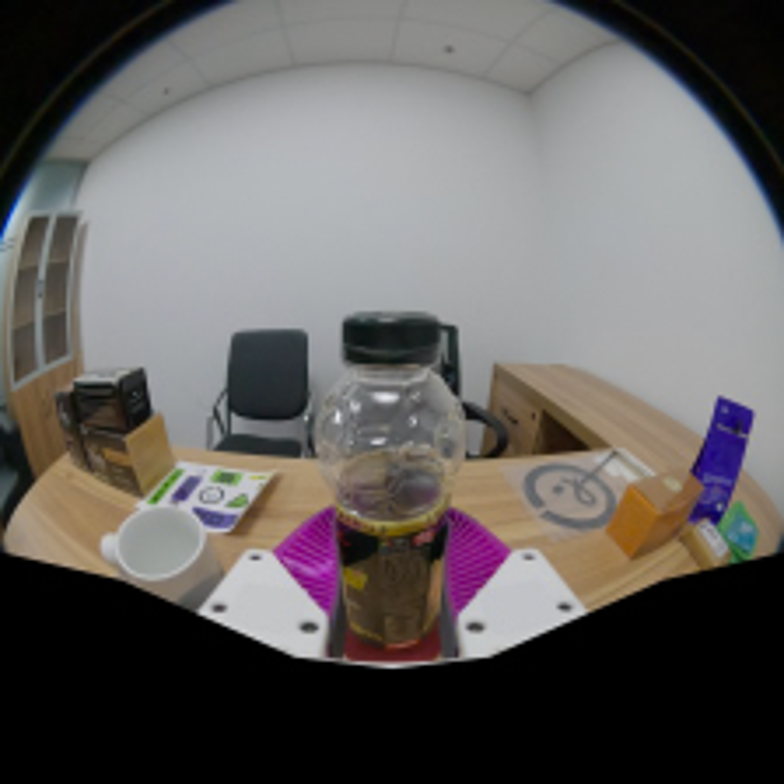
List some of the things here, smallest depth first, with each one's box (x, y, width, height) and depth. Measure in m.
- sticker sheet: [136, 462, 137, 70]; 0.345 m
- clear plastic bag: [500, 448, 151, 91]; 0.380 m
- wooden cabinet: [490, 364, 98, 94]; 0.930 m
- black office chair: [434, 322, 74, 136]; 1.122 m
- black office chair: [206, 329, 106, 129]; 1.242 m

